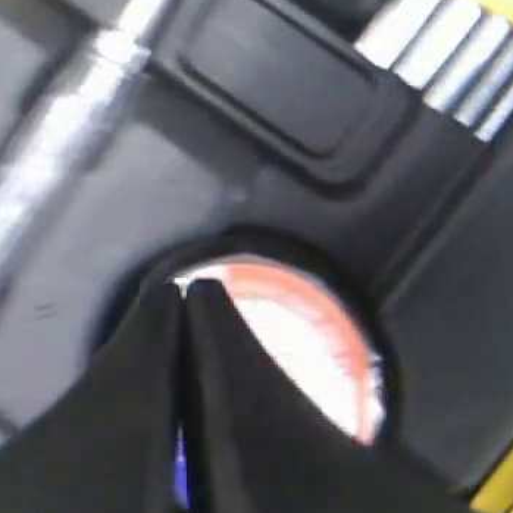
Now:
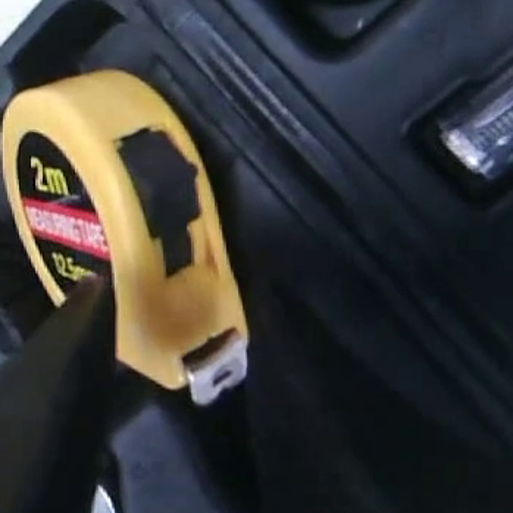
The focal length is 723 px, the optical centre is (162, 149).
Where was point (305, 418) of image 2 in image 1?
on the gripper
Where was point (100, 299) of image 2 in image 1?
on the gripper
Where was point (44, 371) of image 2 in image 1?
on the gripper
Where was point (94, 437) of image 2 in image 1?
on the gripper
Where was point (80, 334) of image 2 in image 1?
on the gripper
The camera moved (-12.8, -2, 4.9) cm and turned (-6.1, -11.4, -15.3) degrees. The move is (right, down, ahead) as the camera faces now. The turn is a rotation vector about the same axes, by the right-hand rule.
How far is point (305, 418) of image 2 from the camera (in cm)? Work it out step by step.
Match in image 1: it moves with the camera, so can't triangulate
Depth by eye ≈ 7.8 cm
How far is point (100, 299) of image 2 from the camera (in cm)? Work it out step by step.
Match in image 1: it moves with the camera, so can't triangulate
Depth by eye ≈ 10.5 cm
